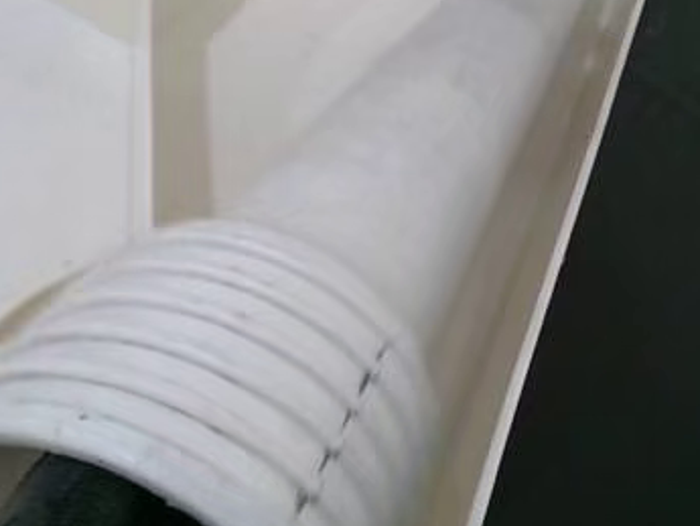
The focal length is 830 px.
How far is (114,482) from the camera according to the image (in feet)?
0.211

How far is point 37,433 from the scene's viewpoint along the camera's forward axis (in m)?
0.064

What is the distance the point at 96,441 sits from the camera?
6.4cm

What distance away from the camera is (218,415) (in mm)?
66

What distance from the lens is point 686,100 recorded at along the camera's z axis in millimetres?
386

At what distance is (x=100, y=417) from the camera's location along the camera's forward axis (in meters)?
0.065
